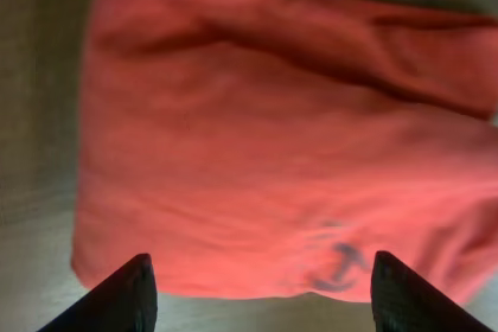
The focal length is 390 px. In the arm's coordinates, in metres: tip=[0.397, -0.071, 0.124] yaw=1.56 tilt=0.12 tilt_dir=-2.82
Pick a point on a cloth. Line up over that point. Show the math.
Cloth: at (295, 148)
Where the gripper would land: (273, 131)
Offset right in the picture ≈ 0.012 m
Offset up in the picture ≈ -0.008 m
Picture right, in the arm's axes = (cos(yaw), sin(yaw)) = (cos(1.56), sin(1.56)) = (0.011, 1.000)
Picture up, in the arm's axes = (-sin(yaw), cos(yaw)) = (-1.000, 0.011)
Move = offset right * picture right + offset up * picture up = 0.012 * (0.011, 1.000) + (-0.008) * (-1.000, 0.011) = (0.008, 0.012) m
New position = tip + move = (0.397, -0.071) + (0.008, 0.012) = (0.405, -0.059) m
Distance to move = sqrt(0.008^2 + 0.012^2) = 0.014 m
Lined up before the move (within 0.02 m)? 0.014 < 0.02, so yes
